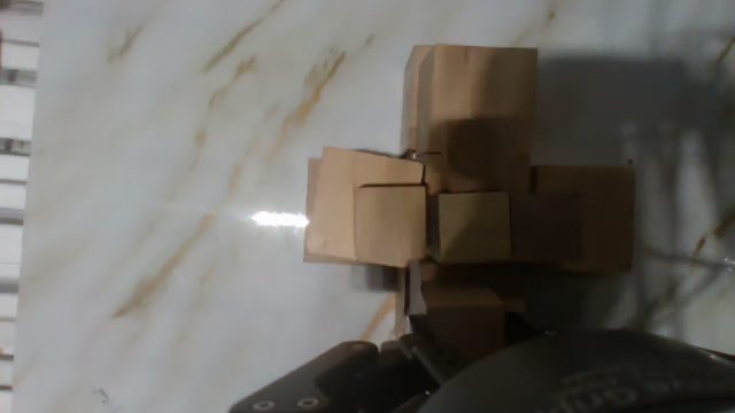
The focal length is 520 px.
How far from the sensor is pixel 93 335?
33.9cm

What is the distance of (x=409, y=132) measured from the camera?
0.283m

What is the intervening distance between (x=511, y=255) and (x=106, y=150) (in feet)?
0.863

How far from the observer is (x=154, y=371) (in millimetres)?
343

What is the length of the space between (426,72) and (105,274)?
0.243 m

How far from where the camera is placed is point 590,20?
0.344 m

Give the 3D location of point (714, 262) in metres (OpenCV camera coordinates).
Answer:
(0.231, 0.036, 0.355)

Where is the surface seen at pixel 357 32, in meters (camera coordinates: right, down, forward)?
(-0.011, -0.114, 0.338)

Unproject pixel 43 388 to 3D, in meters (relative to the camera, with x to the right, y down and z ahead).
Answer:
(-0.217, 0.118, 0.340)

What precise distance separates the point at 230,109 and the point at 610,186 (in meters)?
0.230

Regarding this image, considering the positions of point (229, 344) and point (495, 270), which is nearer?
point (495, 270)

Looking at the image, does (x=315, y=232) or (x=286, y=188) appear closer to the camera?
(x=315, y=232)

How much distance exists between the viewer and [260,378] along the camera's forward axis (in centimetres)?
34.6

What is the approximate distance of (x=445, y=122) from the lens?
236mm

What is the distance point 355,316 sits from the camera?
347 millimetres

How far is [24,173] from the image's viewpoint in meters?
0.332

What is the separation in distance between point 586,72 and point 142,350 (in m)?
0.344

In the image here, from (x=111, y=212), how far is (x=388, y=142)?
18.4 cm

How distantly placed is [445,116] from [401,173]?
1.28 inches

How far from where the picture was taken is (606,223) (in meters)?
0.243
